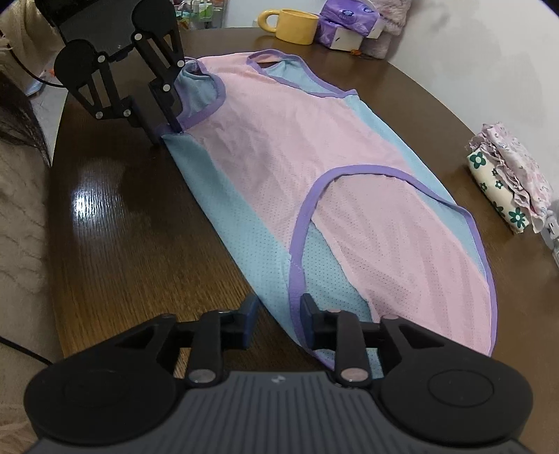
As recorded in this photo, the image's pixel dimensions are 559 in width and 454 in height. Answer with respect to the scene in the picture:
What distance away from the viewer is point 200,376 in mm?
54

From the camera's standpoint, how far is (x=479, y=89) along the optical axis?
1.393 feet

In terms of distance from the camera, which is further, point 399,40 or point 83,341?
point 399,40

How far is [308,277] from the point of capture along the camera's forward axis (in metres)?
0.17

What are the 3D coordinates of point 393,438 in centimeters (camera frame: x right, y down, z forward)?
(2.2, 3.9, 3.5)

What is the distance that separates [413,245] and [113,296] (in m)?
0.23

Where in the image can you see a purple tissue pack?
(349,24)

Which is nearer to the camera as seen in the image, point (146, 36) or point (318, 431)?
point (318, 431)

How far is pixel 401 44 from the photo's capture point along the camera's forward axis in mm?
421

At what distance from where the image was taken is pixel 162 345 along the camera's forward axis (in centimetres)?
6.2

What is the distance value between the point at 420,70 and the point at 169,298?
2.121ft

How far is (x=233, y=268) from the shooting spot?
173mm

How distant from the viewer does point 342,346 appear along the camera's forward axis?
6.8 cm

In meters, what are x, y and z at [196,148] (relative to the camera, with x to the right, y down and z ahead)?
(-0.075, -0.079, 0.215)

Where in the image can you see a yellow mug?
[293, 24]

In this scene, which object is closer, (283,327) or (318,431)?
(318,431)

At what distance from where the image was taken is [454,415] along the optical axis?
1.41 inches

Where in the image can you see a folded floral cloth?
[506, 182]

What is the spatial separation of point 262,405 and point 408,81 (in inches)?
24.99

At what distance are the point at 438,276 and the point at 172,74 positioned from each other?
0.28m
